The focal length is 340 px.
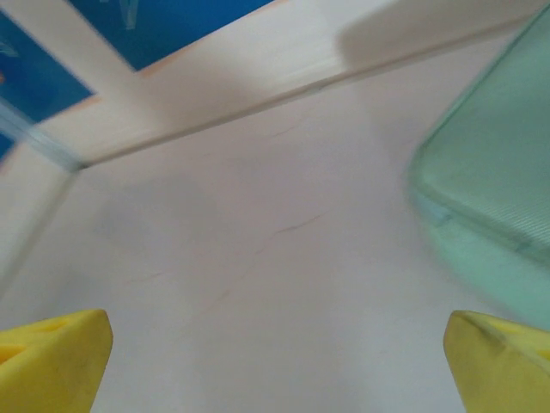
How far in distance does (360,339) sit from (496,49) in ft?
1.134

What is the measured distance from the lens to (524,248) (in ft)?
0.556

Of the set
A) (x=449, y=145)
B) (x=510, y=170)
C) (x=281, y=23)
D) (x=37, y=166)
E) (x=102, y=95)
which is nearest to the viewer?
(x=510, y=170)

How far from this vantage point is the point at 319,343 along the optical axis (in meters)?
0.289

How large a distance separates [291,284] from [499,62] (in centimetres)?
25.0

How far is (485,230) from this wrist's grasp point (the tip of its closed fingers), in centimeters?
14.8

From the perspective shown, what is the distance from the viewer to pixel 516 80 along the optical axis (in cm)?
21.8

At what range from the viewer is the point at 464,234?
201 mm

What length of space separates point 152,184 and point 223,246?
26.0 centimetres

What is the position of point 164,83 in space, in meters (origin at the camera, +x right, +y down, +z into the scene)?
(-0.195, -0.220, 0.602)

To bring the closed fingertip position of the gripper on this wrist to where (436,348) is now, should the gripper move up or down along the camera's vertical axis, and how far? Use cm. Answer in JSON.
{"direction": "down", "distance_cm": 6.9}

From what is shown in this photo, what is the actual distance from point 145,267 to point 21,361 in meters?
0.440

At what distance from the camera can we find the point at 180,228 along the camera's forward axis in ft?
1.602

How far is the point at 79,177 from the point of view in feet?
2.714

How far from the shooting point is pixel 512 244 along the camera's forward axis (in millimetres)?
174

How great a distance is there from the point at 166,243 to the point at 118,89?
0.344 metres

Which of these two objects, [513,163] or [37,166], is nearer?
[513,163]

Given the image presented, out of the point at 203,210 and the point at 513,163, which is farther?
the point at 203,210

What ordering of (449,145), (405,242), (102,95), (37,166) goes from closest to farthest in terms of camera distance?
1. (449,145)
2. (405,242)
3. (102,95)
4. (37,166)

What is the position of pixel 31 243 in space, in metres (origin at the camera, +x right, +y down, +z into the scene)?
(-0.547, 0.084, 0.756)

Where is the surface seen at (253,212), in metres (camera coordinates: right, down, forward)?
(-0.025, 0.007, 0.427)

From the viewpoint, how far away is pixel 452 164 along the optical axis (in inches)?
8.23

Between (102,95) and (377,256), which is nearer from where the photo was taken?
(377,256)

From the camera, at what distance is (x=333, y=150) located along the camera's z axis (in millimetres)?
414

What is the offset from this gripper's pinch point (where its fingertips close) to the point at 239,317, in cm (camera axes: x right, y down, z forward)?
(-3.6, 8.1, 25.4)

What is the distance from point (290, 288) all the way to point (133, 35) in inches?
18.51

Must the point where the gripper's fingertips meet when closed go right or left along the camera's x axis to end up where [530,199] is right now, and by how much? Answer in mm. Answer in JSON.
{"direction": "right", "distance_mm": 132}
